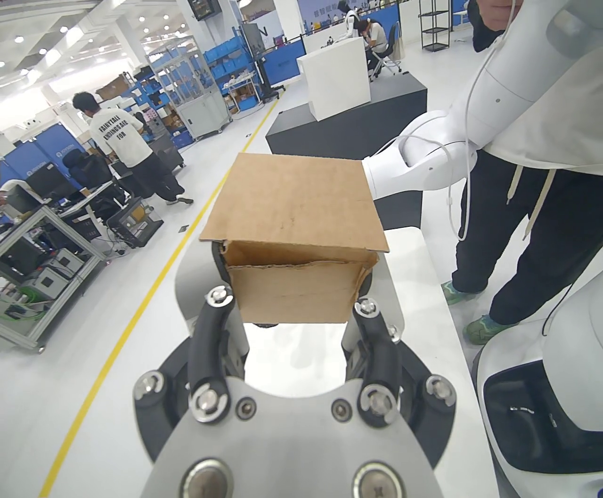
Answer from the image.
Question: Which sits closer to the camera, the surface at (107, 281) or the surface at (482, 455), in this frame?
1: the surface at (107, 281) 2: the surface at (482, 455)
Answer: 2

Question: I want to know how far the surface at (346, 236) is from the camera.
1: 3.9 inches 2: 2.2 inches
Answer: 1

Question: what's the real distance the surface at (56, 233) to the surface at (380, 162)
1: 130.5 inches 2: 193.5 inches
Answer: 1

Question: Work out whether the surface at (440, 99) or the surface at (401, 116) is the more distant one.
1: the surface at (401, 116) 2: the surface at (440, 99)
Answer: 2

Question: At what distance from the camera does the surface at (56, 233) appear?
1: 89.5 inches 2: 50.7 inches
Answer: 1

